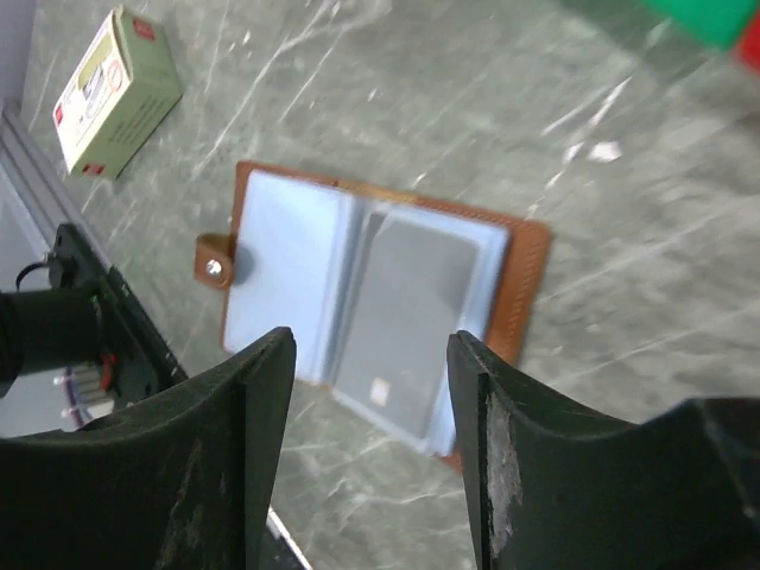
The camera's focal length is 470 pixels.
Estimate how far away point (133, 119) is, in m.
0.305
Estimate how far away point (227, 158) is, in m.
0.277
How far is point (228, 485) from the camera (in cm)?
7.7
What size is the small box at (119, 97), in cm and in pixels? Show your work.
Real span ≈ 12.1 cm
Edge pixels: (75, 172), (161, 27)
Span in pixels = √((161 − 75)² + (172 − 27)²) = 169 px
